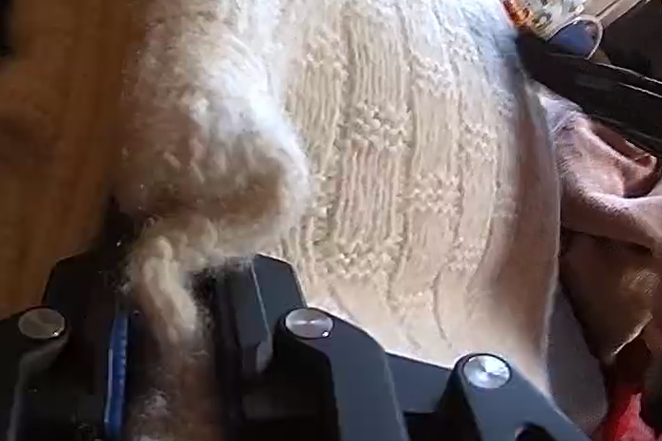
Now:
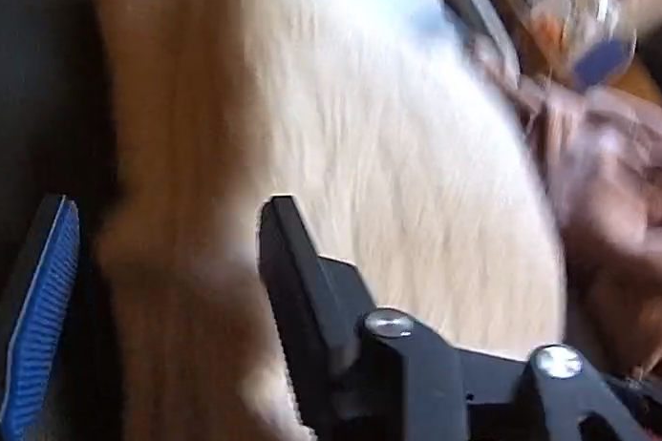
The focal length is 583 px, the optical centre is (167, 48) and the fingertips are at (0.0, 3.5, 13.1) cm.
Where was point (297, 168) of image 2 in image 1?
[242, 6]
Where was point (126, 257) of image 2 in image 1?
[5, 120]
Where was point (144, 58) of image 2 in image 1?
out of view
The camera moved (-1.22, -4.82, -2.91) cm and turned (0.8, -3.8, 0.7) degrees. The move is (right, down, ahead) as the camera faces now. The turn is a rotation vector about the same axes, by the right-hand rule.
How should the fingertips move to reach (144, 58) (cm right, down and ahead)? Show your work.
Same point in image 1: out of view, so can't triangulate
Depth by eye ~ 20.2 cm
Right of the camera = (x - centre x) * depth / focal length = (144 - 167) * 20.2 / 583 = -0.8 cm
Down from the camera = (y - centre y) * depth / focal length = (58 - 48) * 20.2 / 583 = 0.3 cm
From the fingertips = (right, down, depth) - fingertips = (-0.8, 0.3, 20.2) - (0.0, 3.5, 13.1) = (-0.8, -3.2, 7.1) cm
Between the fingers? no
